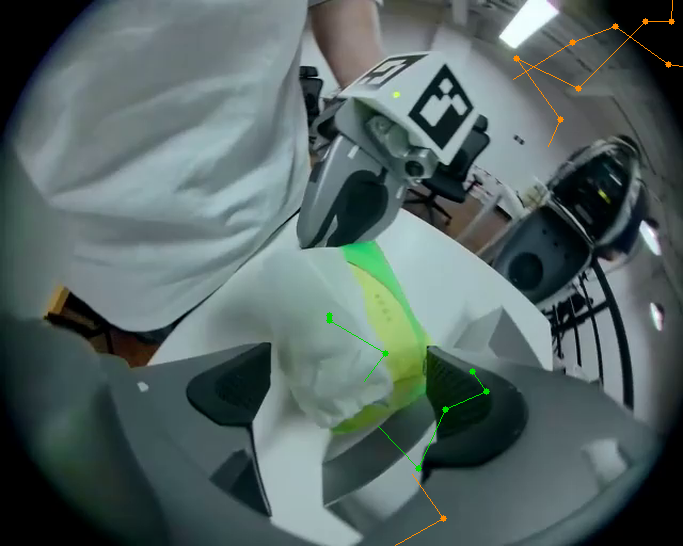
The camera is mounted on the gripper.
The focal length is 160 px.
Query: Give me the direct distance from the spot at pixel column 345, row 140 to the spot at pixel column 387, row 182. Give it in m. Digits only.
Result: 0.058
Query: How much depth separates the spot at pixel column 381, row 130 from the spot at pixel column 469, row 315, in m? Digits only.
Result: 0.098
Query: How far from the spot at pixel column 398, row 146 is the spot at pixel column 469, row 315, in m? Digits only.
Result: 0.235
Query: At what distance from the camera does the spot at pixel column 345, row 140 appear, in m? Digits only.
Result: 0.102
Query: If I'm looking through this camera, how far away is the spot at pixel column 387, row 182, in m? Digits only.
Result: 0.141
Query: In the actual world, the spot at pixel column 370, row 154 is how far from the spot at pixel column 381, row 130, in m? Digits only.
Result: 0.021
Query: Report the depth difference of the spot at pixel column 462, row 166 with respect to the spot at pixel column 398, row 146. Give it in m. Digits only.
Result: 1.100
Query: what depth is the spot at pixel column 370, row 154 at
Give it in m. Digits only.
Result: 0.115
